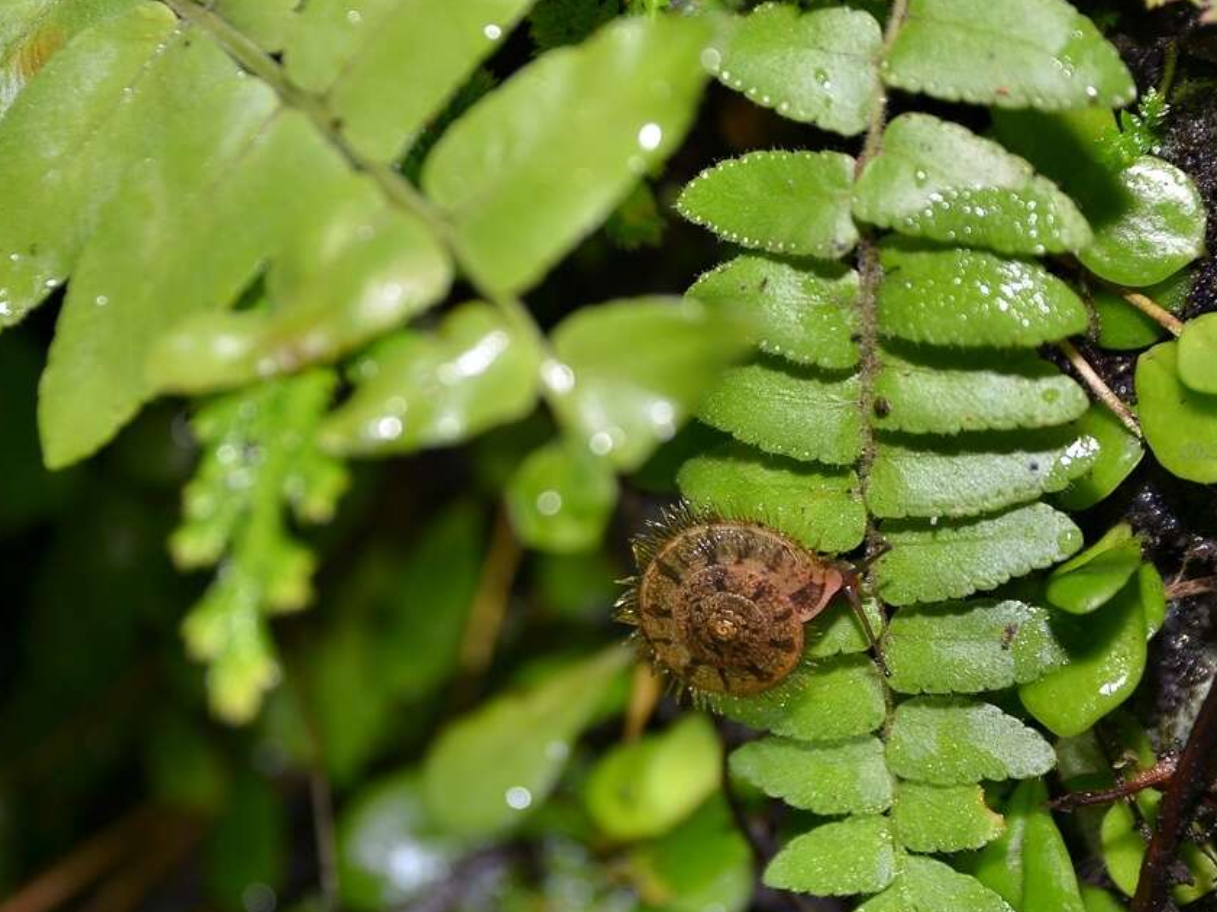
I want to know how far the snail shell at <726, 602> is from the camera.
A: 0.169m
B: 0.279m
A: 0.169m
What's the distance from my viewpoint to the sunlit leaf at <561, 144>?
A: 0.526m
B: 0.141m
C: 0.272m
B: 0.141m
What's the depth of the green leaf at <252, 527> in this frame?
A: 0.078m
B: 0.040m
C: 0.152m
C: 0.152m
